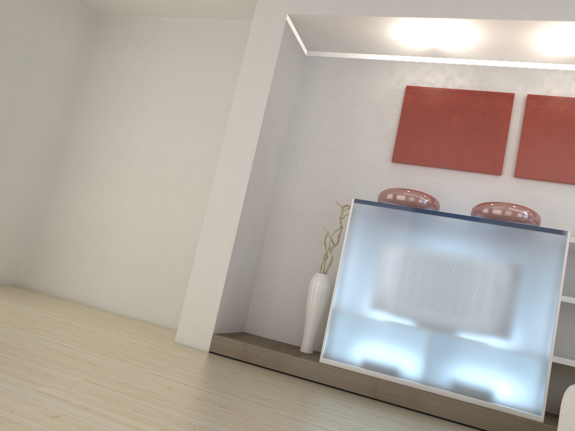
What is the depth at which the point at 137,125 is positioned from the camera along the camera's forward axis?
5.98 meters

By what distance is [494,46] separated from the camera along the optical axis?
4.58m

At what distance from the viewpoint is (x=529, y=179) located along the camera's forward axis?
452 centimetres

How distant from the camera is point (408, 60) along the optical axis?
509 cm

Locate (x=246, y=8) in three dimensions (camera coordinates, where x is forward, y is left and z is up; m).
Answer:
(5.53, 0.46, 2.29)

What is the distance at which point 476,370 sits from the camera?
147 inches

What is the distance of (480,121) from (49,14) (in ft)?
16.3

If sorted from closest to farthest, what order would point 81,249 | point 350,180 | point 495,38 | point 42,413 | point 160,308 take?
point 42,413, point 495,38, point 350,180, point 160,308, point 81,249

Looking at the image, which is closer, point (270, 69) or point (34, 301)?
point (270, 69)

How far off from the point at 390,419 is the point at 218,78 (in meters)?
4.09

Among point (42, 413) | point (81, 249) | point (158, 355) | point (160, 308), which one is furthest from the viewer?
point (81, 249)

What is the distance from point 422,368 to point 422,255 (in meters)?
0.87

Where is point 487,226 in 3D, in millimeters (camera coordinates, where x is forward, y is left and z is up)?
(3906, -1559, -86)

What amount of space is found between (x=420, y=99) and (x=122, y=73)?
365 centimetres

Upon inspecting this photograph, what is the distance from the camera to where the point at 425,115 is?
4.88 m

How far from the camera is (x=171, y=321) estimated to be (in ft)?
17.5

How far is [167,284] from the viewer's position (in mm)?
5445

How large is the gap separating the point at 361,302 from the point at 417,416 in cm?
94

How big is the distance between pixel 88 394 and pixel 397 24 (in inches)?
154

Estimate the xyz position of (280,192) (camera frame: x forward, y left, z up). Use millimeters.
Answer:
(5232, 77, 239)

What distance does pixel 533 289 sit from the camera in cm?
372

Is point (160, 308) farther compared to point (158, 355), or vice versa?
point (160, 308)

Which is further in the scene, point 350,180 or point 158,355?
point 350,180
